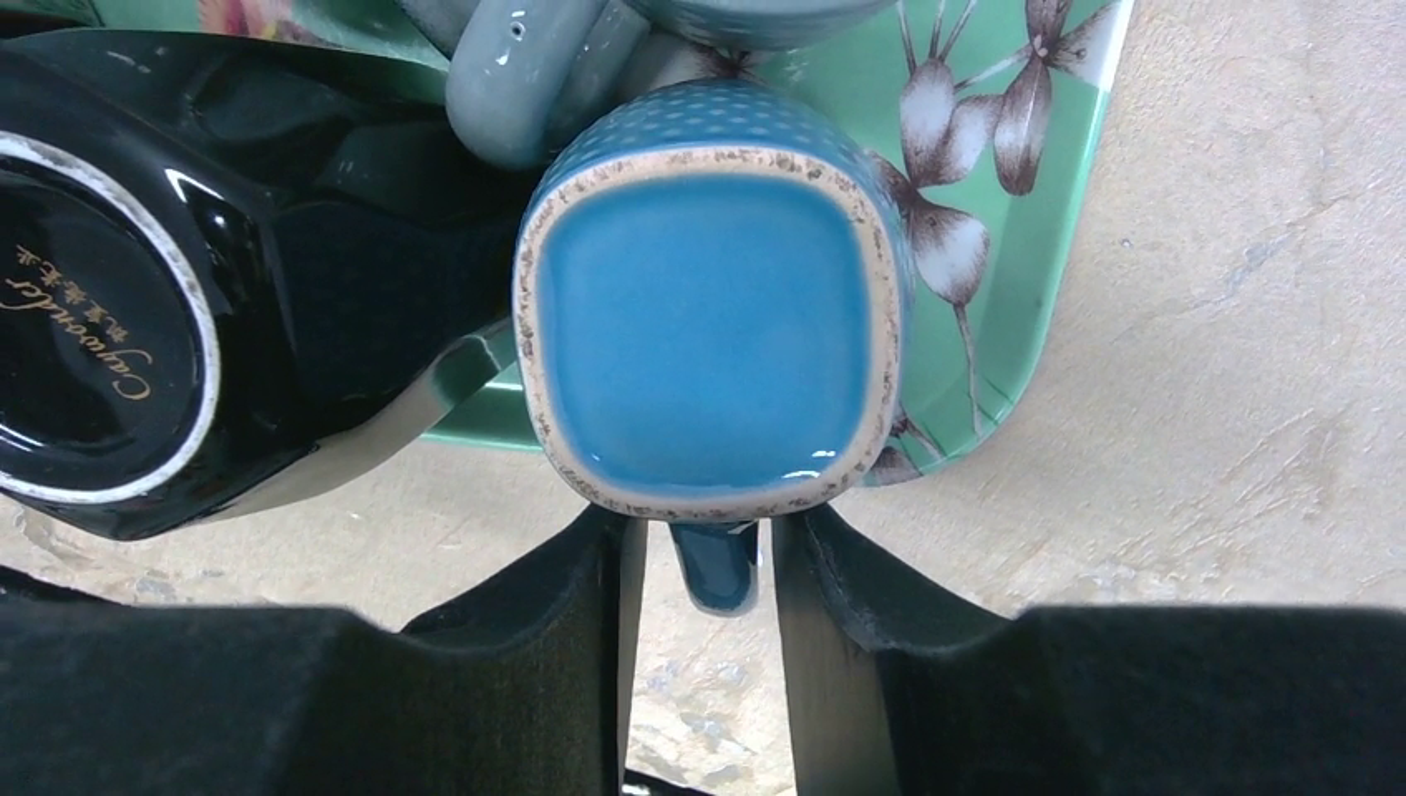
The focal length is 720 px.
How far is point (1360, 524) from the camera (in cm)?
22.1
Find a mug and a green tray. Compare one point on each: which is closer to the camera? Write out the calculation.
Mug: pixel (715, 266), depth ≈ 8.9 cm
Green tray: pixel (846, 75), depth ≈ 17.8 cm
Comparison: 8.9 < 17.8
Closer: mug
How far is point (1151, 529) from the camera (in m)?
0.222
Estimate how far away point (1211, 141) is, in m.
0.186
